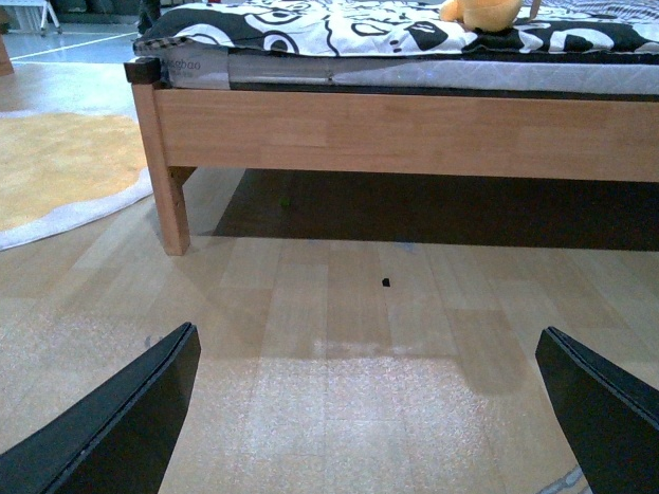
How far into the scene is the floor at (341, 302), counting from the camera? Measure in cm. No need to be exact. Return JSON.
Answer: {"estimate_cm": 92}
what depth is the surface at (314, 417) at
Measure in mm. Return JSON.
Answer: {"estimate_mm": 661}
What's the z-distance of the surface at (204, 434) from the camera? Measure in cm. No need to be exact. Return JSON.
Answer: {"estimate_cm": 63}
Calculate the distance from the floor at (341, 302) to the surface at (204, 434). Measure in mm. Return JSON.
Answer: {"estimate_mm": 395}
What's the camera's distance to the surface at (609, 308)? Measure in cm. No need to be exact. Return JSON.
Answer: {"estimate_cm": 92}
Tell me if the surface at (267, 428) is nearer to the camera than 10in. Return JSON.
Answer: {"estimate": false}
